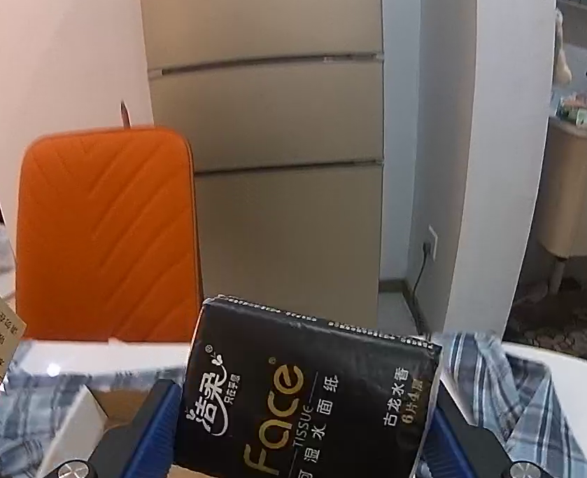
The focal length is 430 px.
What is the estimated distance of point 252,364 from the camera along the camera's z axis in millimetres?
100

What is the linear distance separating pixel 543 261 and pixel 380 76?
1.238 m

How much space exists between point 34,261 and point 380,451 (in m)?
0.692

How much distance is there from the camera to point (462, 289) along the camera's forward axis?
47.80 inches

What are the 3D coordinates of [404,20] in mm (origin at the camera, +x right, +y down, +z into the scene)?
(366, -740, 1283)

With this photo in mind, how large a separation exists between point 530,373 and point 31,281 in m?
0.718

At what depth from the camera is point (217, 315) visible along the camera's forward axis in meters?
0.105

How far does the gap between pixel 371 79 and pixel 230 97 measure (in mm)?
305

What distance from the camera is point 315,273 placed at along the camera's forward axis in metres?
1.082

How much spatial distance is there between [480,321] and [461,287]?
16.6 cm

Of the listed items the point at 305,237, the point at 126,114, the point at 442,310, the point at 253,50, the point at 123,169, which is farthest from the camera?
the point at 442,310

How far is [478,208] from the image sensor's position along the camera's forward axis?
43.09 inches

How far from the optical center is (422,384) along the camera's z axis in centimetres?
9.1

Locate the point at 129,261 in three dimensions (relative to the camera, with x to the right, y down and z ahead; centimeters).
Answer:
(-22.8, 2.8, 57.0)

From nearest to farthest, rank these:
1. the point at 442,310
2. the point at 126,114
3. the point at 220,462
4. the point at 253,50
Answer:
1. the point at 220,462
2. the point at 253,50
3. the point at 126,114
4. the point at 442,310

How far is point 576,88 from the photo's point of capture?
1.311 meters

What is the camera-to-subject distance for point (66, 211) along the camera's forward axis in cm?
58.4

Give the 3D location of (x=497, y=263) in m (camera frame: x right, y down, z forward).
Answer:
(0.605, 0.063, 1.173)

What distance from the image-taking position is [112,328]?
621 mm

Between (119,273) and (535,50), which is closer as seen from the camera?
(119,273)

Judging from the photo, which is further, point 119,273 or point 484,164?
point 484,164

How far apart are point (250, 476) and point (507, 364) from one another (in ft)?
1.006

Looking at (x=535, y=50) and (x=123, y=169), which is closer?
(x=123, y=169)
